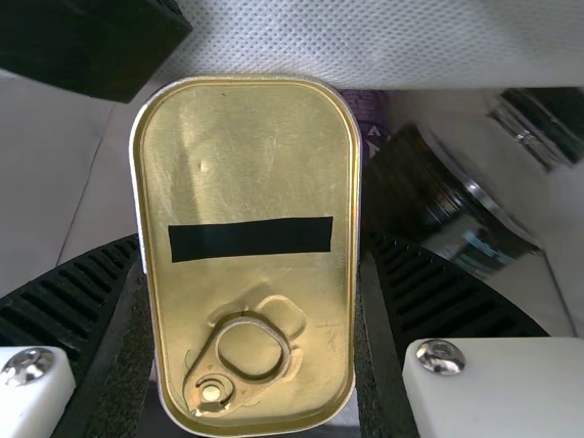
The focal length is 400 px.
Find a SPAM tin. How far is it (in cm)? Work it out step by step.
Pixel: (256, 171)
Endpoints: (244, 77), (244, 437)
Apparent span = 437 - 77 = 360 px
Real span ~ 9.5 cm
Depth = focal length * real span / apparent span = 400 * 9.5 / 360 = 10.6 cm
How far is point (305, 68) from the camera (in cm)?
9.7
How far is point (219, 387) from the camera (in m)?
0.11
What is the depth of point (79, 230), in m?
0.29
